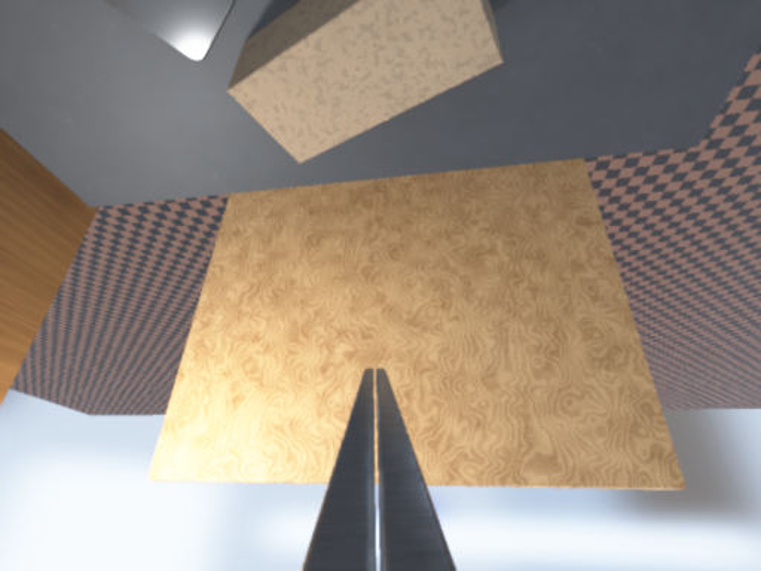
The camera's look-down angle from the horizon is 31°.
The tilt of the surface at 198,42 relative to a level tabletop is 0°.
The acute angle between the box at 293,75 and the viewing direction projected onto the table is 57°.
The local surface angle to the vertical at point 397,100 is 90°.
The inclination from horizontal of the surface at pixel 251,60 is 90°.
